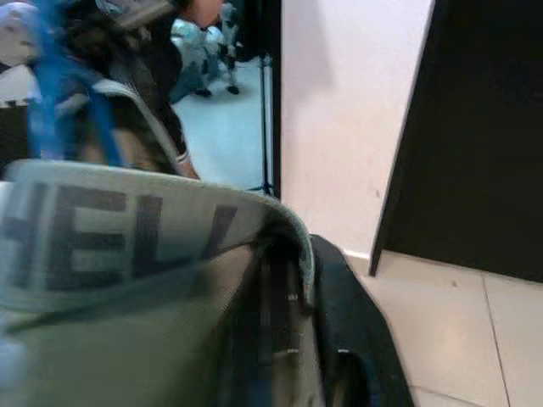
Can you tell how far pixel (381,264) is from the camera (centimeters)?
120.0 centimetres
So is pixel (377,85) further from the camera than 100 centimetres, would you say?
no
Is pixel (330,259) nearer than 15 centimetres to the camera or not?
yes
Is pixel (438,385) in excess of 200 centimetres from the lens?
no
